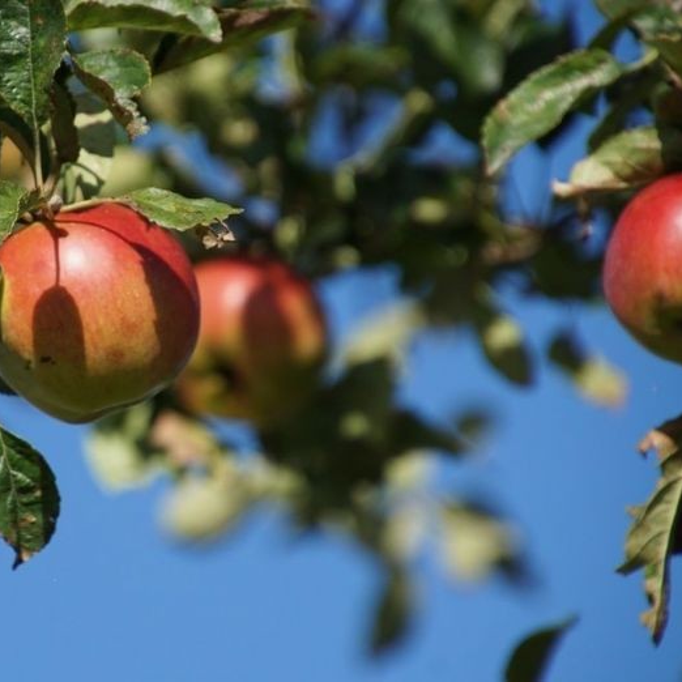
Depth reading at the ripe red apple at [92, 311]? Answer: about 69.5cm
How wide should I open the fingers to get around the ripe red apple at [92, 311]? Answer: about 7.5cm
